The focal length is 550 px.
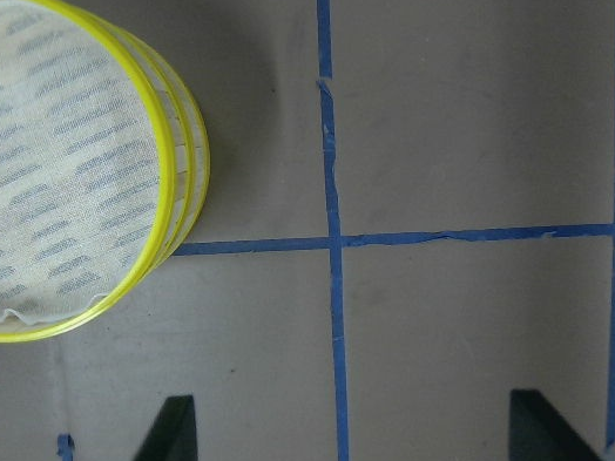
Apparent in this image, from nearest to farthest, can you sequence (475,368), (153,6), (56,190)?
(56,190), (153,6), (475,368)

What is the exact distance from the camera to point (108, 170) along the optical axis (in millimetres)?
363

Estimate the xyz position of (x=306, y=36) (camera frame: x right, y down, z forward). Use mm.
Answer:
(0, -154, 430)

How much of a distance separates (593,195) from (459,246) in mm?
117

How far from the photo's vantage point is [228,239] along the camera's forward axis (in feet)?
1.509

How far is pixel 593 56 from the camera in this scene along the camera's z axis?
43.0 centimetres

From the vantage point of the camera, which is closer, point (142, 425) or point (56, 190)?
point (56, 190)

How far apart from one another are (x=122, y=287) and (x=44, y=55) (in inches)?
6.23

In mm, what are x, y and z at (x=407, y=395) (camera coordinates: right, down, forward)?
(88, 145, 483)

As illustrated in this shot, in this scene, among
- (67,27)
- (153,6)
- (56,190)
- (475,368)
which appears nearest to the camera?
(67,27)

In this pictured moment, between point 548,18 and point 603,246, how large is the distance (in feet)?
0.635

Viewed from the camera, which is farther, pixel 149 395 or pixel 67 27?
pixel 149 395

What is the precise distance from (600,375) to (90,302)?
16.67 inches

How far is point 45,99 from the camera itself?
0.355 metres

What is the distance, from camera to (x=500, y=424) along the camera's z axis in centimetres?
48.7

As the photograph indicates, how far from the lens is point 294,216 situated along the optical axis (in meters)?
0.456

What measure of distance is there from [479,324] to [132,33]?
1.231ft

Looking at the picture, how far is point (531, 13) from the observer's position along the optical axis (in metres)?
0.424

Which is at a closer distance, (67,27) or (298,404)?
(67,27)

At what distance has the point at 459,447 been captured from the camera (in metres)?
0.491

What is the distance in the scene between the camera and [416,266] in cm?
46.3

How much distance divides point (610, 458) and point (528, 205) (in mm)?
244

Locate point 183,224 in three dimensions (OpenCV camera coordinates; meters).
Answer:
(-0.091, -0.004, 0.401)
